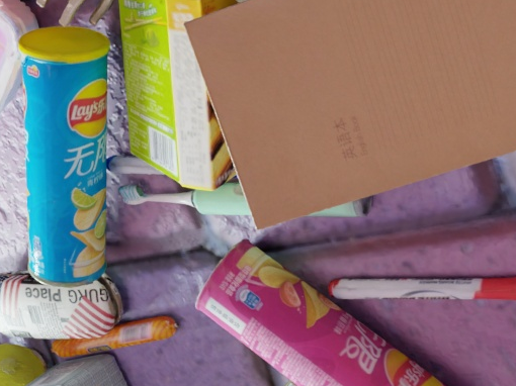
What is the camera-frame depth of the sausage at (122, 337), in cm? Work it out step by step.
Opposite edges: (52, 350), (177, 324)
Real size across the view: about 11.9 cm
Size in pixels = sqrt((177 - 52)^2 + (350 - 324)^2) = 128 px
Focal length: about 930 px
Depth = focal length * real size / size in pixels = 930 * 11.9 / 128 = 86.5 cm
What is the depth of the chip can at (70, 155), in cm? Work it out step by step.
Opposite edges: (63, 26), (63, 285)
Real size across the view: about 21.4 cm
Size in pixels = 285 - 26 = 259 px
Depth = focal length * real size / size in pixels = 930 * 21.4 / 259 = 76.8 cm
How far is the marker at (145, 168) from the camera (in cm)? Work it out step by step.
Opposite edges: (107, 164), (234, 168)
Real size across the view: about 10.3 cm
Size in pixels = sqrt((234 - 107)^2 + (168 - 164)^2) = 127 px
Depth = focal length * real size / size in pixels = 930 * 10.3 / 127 = 75.4 cm
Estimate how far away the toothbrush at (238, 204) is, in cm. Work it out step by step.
Opposite edges: (121, 198), (371, 201)
Real size across the view: about 19.7 cm
Size in pixels = sqrt((371 - 121)^2 + (201 - 198)^2) = 250 px
Depth = focal length * real size / size in pixels = 930 * 19.7 / 250 = 73.3 cm
